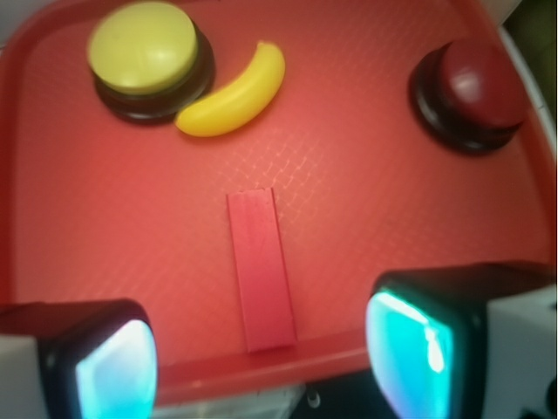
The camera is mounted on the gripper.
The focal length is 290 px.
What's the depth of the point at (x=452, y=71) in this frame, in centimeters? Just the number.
19.8

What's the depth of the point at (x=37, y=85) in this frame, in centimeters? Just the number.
21.1

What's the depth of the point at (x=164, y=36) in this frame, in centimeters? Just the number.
18.5

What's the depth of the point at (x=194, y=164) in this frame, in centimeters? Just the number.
20.3

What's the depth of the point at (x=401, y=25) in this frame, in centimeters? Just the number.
23.5

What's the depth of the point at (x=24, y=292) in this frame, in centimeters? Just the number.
18.0

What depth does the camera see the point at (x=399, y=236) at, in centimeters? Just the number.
19.7

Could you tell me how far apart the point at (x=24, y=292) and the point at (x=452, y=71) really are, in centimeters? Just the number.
33.8

